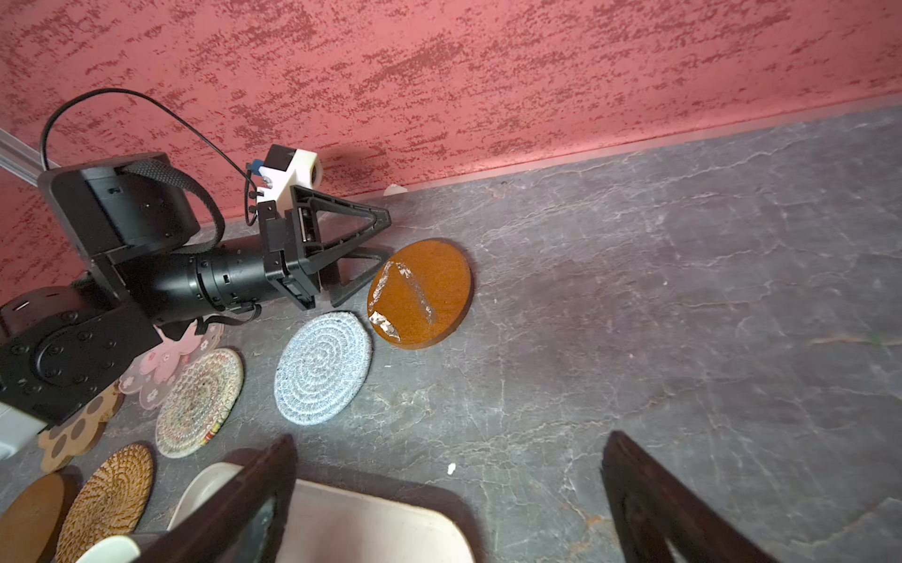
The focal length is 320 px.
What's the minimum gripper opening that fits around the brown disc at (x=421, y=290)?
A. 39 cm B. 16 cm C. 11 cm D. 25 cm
C
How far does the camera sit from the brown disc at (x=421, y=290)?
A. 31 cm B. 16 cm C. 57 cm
A
